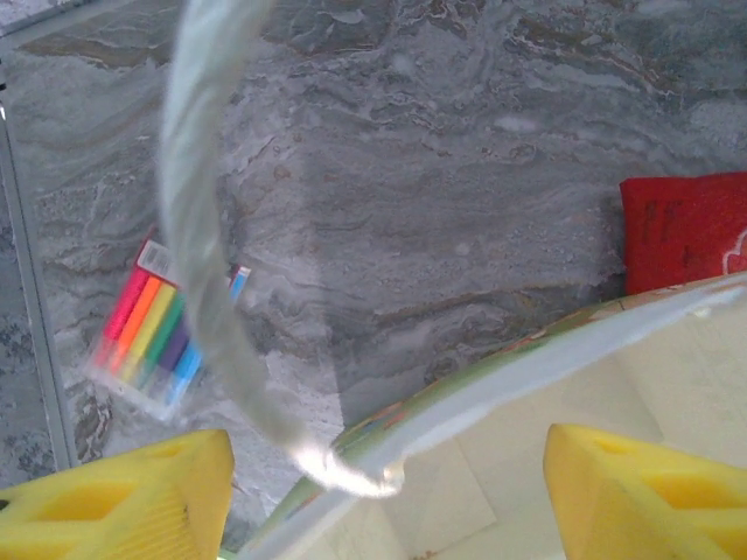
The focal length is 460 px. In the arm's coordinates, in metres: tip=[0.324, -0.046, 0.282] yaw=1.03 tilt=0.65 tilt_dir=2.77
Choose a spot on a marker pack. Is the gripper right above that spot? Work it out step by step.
Marker pack: at (163, 333)
Spot straight below the gripper: (429, 392)
Error right in the picture ≈ -0.207 m
Error up in the picture ≈ 0.045 m
Picture right, in the arm's axes = (cos(yaw), sin(yaw)) = (cos(1.03), sin(1.03)) = (0.515, 0.857)
Picture up, in the arm's axes = (-sin(yaw), cos(yaw)) = (-0.857, 0.515)
Move = error right × picture right + error up × picture up = -0.207 × (0.515, 0.857) + 0.045 × (-0.857, 0.515) = (-0.145, -0.154) m
Target = tip + move = (0.324, -0.046) + (-0.145, -0.154) = (0.179, -0.200) m
Length of the move = √((-0.145)² + (-0.154)²) = 0.212 m
Lined up (within 0.02 m)? 0.212 ≥ 0.02, so no
